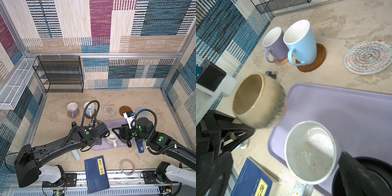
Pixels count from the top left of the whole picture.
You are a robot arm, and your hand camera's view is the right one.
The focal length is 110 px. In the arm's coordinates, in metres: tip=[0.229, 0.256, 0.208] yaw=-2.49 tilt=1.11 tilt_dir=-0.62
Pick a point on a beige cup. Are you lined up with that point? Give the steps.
Beige cup: pixel (261, 101)
Spot straight below the gripper: (329, 166)
Offset right in the picture ≈ -0.058 m
Offset up in the picture ≈ 0.083 m
Picture right, in the arm's axes = (cos(yaw), sin(yaw)) = (cos(-2.49), sin(-2.49)) = (-0.795, -0.606)
Picture up, in the arm's axes = (-sin(yaw), cos(yaw)) = (0.606, -0.795)
Move = offset right × picture right + offset up × picture up = -0.058 × (-0.795, -0.606) + 0.083 × (0.606, -0.795) = (0.096, -0.031) m
Target = tip + move = (0.229, 0.256) + (0.096, -0.031) = (0.325, 0.225) m
Distance to move = √(0.096² + (-0.031)²) = 0.101 m
Lined up (within 0.02 m)? 0.101 ≥ 0.02, so no
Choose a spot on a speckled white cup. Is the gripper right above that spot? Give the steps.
Speckled white cup: pixel (310, 151)
Spot straight below the gripper: (329, 166)
Offset right in the picture ≈ -0.037 m
Offset up in the picture ≈ 0.029 m
Picture right, in the arm's axes = (cos(yaw), sin(yaw)) = (cos(-2.49), sin(-2.49)) = (-0.795, -0.606)
Picture up, in the arm's axes = (-sin(yaw), cos(yaw)) = (0.606, -0.795)
Move = offset right × picture right + offset up × picture up = -0.037 × (-0.795, -0.606) + 0.029 × (0.606, -0.795) = (0.047, -0.001) m
Target = tip + move = (0.229, 0.256) + (0.047, -0.001) = (0.276, 0.255) m
Distance to move = √(0.047² + (-0.001)²) = 0.047 m
Lined up (within 0.02 m)? 0.047 ≥ 0.02, so no
